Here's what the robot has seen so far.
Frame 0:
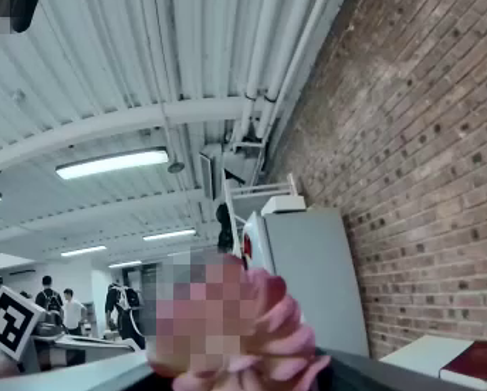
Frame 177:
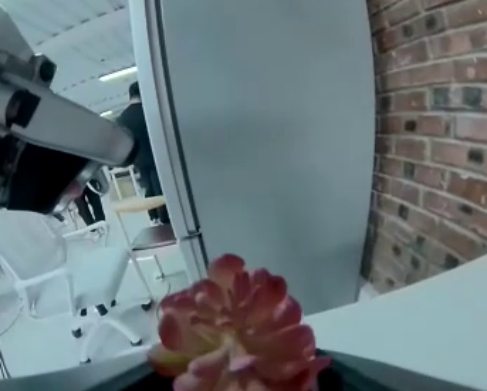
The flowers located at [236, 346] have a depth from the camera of 0.06 metres.
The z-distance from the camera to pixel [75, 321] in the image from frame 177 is 1.00 metres.
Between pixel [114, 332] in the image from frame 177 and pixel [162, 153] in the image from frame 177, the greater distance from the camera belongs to pixel [114, 332] in the image from frame 177.
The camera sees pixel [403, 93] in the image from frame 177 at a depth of 0.47 metres.
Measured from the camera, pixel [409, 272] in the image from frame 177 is 0.49 metres away.
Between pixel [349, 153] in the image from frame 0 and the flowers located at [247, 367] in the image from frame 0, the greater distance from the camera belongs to pixel [349, 153] in the image from frame 0.
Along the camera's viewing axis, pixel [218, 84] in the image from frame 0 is 2.02 metres out.
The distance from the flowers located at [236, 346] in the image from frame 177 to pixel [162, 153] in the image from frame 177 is 0.46 metres.
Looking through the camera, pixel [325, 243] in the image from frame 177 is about 0.59 metres away.
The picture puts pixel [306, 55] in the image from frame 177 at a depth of 0.45 metres.
